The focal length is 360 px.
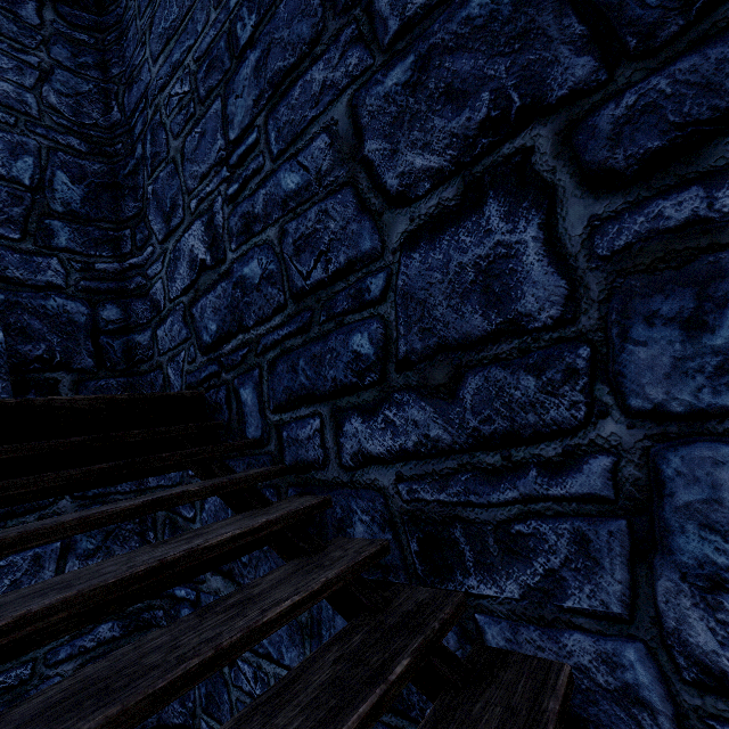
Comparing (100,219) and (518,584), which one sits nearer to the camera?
(518,584)

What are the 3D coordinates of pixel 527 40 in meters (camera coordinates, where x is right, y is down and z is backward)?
(0.68, -1.35, -1.52)

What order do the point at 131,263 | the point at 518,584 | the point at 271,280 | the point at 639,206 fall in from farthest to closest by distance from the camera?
the point at 131,263 > the point at 271,280 > the point at 518,584 > the point at 639,206

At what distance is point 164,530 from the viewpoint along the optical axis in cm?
358

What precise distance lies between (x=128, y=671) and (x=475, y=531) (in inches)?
51.6

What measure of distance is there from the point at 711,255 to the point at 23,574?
4845 millimetres

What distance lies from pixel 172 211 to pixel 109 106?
2243 millimetres

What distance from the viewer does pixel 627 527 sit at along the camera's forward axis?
1.29m

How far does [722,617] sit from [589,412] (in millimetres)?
705

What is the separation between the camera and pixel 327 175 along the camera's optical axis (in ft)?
7.37

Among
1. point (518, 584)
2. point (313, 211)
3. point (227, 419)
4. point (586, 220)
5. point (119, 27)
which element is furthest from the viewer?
point (119, 27)

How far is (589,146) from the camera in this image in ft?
4.51

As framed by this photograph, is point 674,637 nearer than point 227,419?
Yes

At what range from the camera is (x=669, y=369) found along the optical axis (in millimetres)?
1222

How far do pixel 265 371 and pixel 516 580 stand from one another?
1928 mm

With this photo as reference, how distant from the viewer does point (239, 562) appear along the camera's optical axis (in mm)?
2795

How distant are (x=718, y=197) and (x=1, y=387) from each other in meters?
4.61

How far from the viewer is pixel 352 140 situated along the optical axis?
2121 millimetres

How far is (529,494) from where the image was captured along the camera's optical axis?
1494 millimetres

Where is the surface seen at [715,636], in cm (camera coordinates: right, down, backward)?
(110, 85, -114)

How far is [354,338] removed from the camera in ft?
6.86

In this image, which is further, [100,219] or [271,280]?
[100,219]

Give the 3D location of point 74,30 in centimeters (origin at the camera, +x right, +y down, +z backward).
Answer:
(-359, -413, -451)
